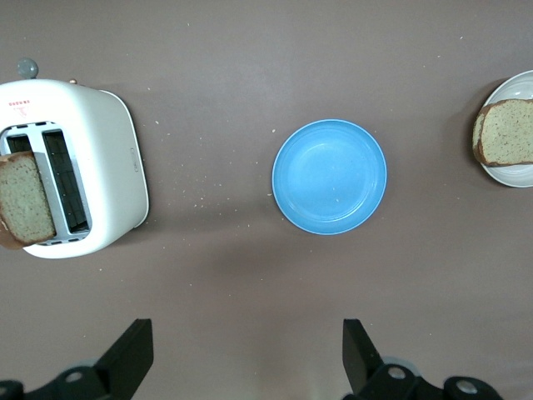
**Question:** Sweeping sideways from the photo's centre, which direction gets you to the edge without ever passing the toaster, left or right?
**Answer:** Right

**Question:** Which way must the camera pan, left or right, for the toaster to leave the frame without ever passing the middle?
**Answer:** Right

